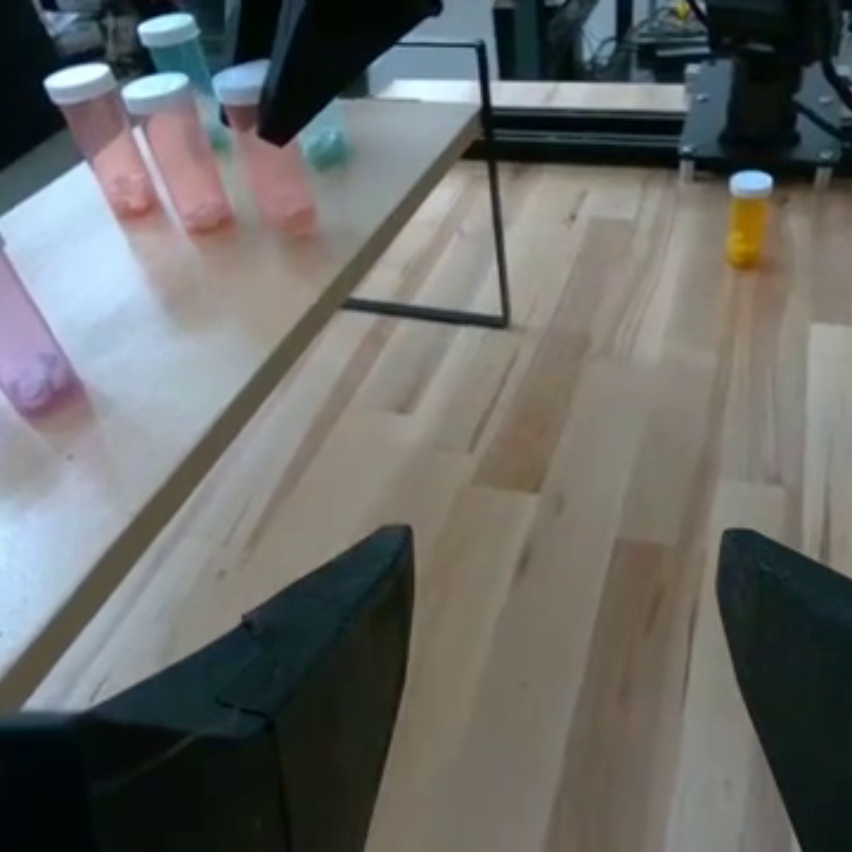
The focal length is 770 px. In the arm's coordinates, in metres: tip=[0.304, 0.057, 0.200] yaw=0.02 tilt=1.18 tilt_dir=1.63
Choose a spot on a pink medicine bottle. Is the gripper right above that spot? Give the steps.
Pink medicine bottle: at (84, 86)
Going straight down, the gripper lands: below the picture
Gap right in the picture ~ -0.191 m
Gap up in the picture ~ 0.265 m
Picture right, in the arm's axes = (cos(yaw), sin(yaw)) = (cos(0.02), sin(0.02)) = (1.000, 0.020)
Picture up, in the arm's axes = (-sin(yaw), cos(yaw)) = (-0.020, 1.000)
Move = gap right * picture right + gap up * picture up = -0.191 * (1.000, 0.020) + 0.265 * (-0.020, 1.000) = (-0.196, 0.261) m
Target = tip + move = (0.304, 0.057) + (-0.196, 0.261) = (0.108, 0.318) m
Length of the move = sqrt((-0.196)**2 + 0.261**2) = 0.326 m
Lined up (within 0.02 m)? 0.326 >= 0.02, so no
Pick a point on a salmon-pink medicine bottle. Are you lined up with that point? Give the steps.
Salmon-pink medicine bottle: at (157, 95)
Going straight down, the gripper lands: below the picture
Gap right in the picture ~ -0.152 m
Gap up in the picture ~ 0.245 m
Picture right, in the arm's axes = (cos(yaw), sin(yaw)) = (cos(0.02), sin(0.02)) = (1.000, 0.020)
Picture up, in the arm's axes = (-sin(yaw), cos(yaw)) = (-0.020, 1.000)
Move = gap right * picture right + gap up * picture up = -0.152 * (1.000, 0.020) + 0.245 * (-0.020, 1.000) = (-0.157, 0.242) m
Target = tip + move = (0.304, 0.057) + (-0.157, 0.242) = (0.147, 0.299) m
Length of the move = sqrt((-0.157)**2 + 0.242**2) = 0.288 m
Lined up (within 0.02 m)? 0.288 >= 0.02, so no
